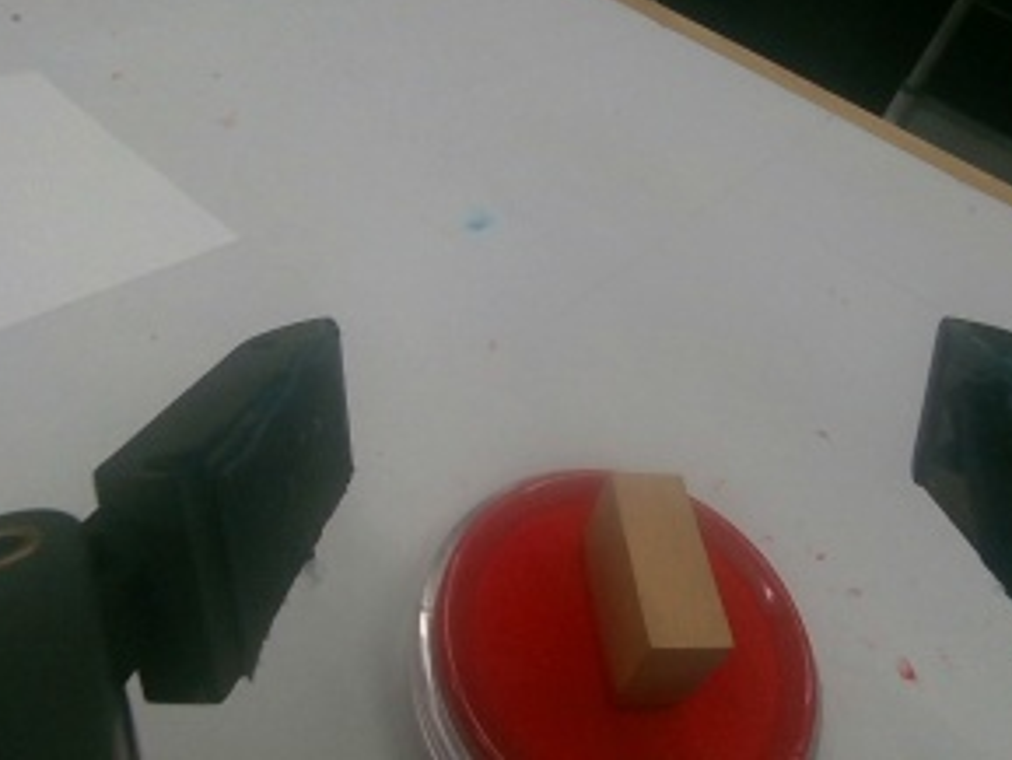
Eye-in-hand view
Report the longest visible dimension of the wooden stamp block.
about 40 millimeters
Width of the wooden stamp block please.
about 23 millimeters
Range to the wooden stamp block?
about 130 millimeters
